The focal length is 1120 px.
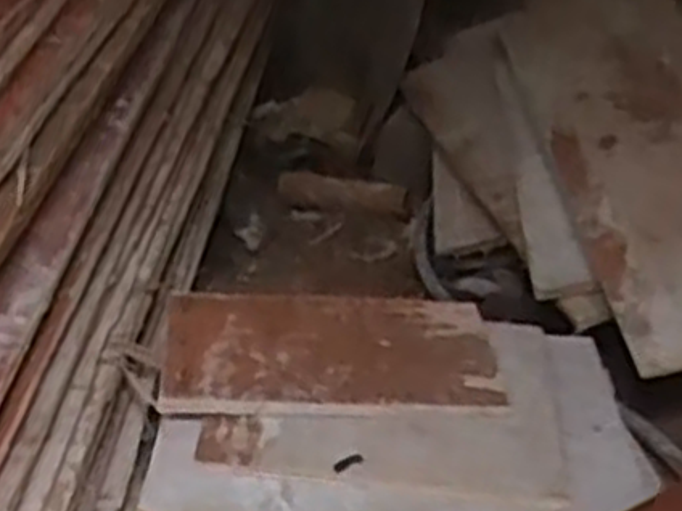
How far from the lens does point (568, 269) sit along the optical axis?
1.381 metres

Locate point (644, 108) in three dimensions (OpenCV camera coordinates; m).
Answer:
(0.418, -0.203, 1.556)

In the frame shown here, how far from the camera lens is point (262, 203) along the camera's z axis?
77.62 inches

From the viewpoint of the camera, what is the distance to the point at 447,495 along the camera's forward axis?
0.939 m

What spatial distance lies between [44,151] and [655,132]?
0.796 metres

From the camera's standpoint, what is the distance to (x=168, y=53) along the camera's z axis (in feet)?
5.586

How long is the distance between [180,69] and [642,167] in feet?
2.350

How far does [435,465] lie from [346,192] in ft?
3.397

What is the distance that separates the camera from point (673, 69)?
1.618m

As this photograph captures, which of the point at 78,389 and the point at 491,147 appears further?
the point at 491,147

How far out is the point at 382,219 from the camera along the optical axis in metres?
1.937

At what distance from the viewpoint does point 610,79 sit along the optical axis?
5.300ft

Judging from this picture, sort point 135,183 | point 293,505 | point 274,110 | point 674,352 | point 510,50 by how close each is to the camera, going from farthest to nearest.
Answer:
point 274,110
point 510,50
point 135,183
point 674,352
point 293,505

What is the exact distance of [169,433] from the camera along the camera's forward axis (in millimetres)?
1006

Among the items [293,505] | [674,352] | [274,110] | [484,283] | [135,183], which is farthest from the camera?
[274,110]

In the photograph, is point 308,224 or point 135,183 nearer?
point 135,183

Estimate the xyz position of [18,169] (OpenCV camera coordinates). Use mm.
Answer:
(-337, -90, 1177)

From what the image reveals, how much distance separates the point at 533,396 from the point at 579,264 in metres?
0.345

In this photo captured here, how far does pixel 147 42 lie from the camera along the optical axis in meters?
1.624

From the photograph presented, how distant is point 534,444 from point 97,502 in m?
0.452

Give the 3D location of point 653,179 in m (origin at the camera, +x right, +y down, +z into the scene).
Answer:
(0.401, -0.098, 1.442)

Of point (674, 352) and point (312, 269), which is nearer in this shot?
point (674, 352)

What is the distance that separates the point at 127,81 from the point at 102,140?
0.464 ft
